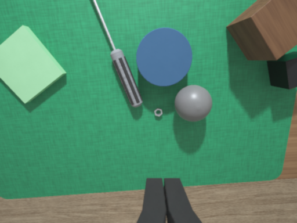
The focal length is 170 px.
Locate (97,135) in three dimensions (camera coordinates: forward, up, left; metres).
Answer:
(0.235, -0.033, 0.070)

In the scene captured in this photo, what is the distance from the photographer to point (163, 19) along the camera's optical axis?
19.6cm

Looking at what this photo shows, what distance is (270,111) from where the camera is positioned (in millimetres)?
231

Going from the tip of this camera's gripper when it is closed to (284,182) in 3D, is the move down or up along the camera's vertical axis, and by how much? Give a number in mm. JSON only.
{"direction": "down", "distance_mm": 370}

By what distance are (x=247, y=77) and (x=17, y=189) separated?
0.360 meters

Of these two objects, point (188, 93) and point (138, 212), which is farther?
point (138, 212)

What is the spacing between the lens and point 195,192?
3.327ft

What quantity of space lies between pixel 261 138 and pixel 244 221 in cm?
116.0

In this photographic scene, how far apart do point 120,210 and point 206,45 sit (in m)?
1.101

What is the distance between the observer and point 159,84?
0.190 metres

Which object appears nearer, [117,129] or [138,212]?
[117,129]

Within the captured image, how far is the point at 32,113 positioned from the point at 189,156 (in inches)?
8.71

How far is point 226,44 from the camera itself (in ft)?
0.673

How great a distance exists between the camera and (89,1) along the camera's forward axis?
189mm

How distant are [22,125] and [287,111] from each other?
0.354 metres

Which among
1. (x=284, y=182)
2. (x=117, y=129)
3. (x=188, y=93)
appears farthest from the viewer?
(x=284, y=182)

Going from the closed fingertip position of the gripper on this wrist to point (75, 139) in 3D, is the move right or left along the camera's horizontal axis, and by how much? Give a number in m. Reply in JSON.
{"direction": "left", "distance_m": 0.109}

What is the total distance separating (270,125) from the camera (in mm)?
237

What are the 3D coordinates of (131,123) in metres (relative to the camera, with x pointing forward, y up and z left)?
(0.231, -0.016, 0.023)

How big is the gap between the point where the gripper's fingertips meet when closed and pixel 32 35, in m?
0.208

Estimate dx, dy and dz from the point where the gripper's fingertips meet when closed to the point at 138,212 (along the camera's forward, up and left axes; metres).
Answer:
(0.941, -0.566, 0.071)

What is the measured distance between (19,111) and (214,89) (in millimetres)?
253

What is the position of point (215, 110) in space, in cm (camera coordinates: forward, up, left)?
(22.8, 0.2, -8.9)

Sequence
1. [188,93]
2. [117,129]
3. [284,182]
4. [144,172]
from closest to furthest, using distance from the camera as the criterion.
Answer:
[188,93], [117,129], [144,172], [284,182]

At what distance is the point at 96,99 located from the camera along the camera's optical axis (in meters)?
0.221

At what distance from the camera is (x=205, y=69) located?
21.3cm
